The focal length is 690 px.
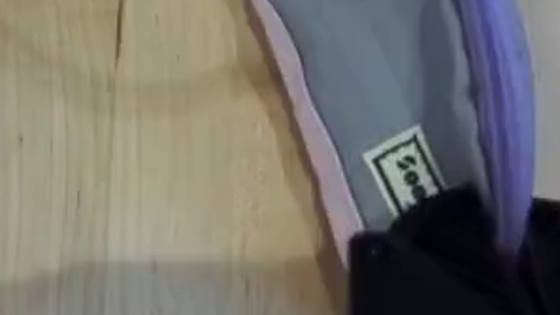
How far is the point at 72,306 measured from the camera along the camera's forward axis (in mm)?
253

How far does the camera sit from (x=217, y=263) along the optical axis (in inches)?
10.22

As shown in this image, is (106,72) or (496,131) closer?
(496,131)

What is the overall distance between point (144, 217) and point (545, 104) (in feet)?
0.561

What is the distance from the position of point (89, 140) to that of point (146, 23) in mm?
53

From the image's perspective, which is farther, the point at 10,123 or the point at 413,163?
the point at 10,123

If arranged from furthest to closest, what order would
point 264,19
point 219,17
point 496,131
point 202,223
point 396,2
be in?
point 219,17, point 202,223, point 264,19, point 396,2, point 496,131

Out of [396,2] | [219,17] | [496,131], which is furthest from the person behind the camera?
[219,17]

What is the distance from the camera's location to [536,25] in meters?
0.294

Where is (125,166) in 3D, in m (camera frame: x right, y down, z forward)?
(-0.058, 0.004, 0.268)

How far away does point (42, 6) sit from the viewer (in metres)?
0.284

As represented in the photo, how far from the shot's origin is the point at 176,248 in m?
0.260

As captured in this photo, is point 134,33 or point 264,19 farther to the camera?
point 134,33

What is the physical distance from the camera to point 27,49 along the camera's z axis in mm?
278

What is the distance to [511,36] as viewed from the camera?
0.578 feet

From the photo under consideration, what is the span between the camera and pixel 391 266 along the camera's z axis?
0.156 meters

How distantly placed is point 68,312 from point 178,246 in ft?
0.145

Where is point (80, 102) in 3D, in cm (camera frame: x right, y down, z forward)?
(-7.7, -2.1, 27.4)

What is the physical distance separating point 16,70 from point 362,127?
14.8 centimetres

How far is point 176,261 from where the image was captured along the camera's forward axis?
25.9cm

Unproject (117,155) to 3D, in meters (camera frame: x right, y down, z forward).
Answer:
(-0.061, -0.001, 0.269)

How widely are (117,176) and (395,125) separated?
4.65 inches

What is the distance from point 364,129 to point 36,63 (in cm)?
14.4
